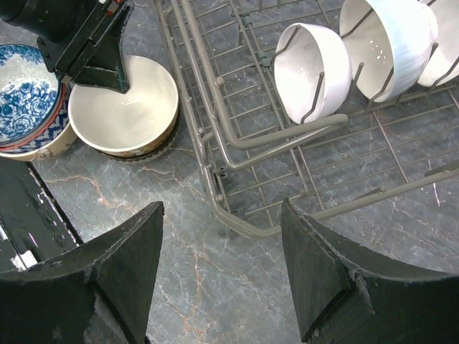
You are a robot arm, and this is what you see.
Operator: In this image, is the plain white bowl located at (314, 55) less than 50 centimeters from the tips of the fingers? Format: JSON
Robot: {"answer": true}
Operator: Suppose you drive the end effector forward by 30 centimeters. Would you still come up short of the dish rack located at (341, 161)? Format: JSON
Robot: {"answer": false}
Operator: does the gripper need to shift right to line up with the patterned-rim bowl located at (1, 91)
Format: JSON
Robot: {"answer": false}
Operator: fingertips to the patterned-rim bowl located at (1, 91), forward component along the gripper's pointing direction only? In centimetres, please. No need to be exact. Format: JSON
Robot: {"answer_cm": 22}
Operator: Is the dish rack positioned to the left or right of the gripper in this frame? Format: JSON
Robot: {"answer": "right"}
